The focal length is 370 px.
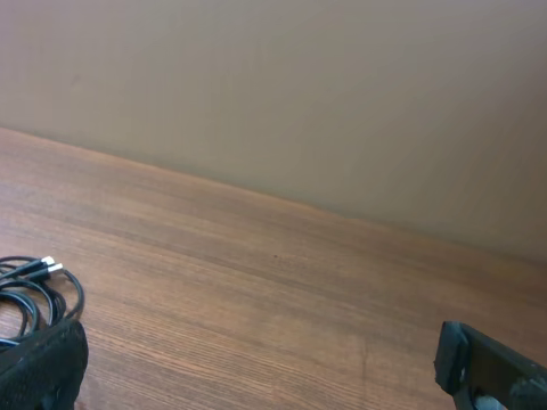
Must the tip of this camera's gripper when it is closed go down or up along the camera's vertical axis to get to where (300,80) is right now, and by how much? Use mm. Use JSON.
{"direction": "up", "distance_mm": 230}

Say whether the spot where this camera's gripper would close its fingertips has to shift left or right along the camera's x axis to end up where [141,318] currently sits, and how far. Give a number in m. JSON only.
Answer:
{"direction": "left", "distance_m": 0.118}

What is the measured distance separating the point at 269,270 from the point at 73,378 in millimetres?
362

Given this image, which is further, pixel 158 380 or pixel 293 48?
pixel 293 48

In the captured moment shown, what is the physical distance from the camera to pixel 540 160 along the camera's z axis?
57.3 cm

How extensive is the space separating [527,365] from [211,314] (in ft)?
1.039

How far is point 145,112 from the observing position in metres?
0.636

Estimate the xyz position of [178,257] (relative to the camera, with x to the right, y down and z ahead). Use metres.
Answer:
(-0.111, 0.062, 0.428)

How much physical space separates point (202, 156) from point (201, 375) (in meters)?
0.428

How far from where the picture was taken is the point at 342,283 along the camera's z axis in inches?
17.91

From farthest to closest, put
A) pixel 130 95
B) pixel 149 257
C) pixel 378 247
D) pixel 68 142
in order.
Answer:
pixel 68 142, pixel 130 95, pixel 378 247, pixel 149 257

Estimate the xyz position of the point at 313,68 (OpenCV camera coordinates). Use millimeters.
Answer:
(62, -209, 568)

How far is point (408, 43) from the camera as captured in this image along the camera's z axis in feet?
1.757

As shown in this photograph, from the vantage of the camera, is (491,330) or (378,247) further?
(378,247)

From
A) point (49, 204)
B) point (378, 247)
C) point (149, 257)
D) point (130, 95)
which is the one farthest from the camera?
point (130, 95)

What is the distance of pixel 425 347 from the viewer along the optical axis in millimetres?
380

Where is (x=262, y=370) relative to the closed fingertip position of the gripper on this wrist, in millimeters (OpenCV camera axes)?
(-8, 106, 218)

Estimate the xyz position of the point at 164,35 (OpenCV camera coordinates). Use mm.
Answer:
(-173, -269, 580)

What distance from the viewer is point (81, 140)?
67.6 cm

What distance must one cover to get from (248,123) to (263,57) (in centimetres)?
10.7

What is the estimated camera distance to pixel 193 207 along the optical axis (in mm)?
545

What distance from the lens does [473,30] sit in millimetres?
517

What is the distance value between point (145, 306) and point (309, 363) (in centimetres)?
16.1

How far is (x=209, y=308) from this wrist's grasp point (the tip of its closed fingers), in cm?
28.7

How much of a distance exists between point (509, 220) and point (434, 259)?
0.171 metres

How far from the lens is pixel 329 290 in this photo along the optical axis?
1.418 ft

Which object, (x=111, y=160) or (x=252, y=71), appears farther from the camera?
(x=111, y=160)
